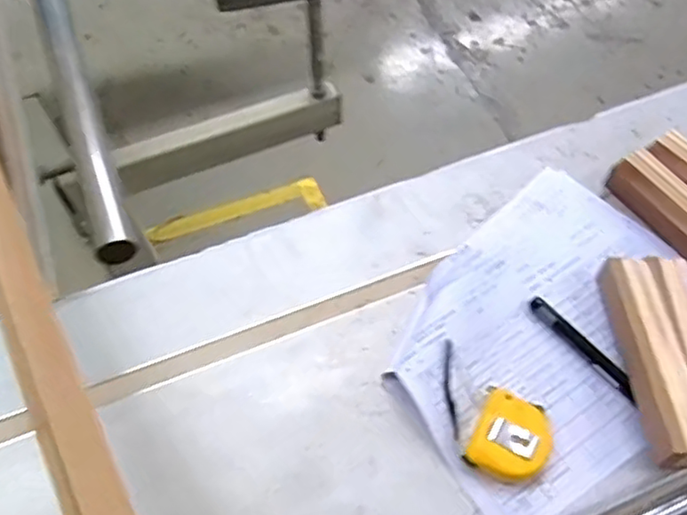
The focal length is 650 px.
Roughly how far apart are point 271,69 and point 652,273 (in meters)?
1.80

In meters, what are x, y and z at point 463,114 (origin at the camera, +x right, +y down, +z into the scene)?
(0.353, -0.419, 1.900)

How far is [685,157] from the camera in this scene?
0.67 metres

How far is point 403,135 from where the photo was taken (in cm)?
189.5

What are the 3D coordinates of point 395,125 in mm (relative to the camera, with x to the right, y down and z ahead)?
(151, -386, 1893)

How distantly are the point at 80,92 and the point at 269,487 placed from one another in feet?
1.82

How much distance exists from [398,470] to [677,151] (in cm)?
43.7

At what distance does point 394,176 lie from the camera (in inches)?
73.77

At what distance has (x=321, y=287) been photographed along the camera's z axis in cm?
63.0

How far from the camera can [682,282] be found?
59.3 centimetres

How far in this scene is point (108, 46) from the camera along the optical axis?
2.04 meters

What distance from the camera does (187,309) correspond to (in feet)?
2.04

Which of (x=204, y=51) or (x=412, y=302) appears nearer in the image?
(x=412, y=302)

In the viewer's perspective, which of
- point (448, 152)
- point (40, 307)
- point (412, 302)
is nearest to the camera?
point (40, 307)

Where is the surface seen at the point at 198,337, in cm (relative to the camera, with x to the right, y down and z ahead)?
(-13.5, 7.5, 60.7)

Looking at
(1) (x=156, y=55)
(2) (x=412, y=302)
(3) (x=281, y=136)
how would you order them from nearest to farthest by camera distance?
1. (2) (x=412, y=302)
2. (3) (x=281, y=136)
3. (1) (x=156, y=55)

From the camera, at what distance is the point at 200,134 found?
44.22 inches

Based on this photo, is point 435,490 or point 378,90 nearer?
point 435,490

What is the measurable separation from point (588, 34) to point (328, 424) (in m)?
1.78

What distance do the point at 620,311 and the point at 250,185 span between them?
1391mm

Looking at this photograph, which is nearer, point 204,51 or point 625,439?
point 625,439

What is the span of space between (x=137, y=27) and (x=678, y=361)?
1963 millimetres

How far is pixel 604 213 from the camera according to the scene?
67.3 cm
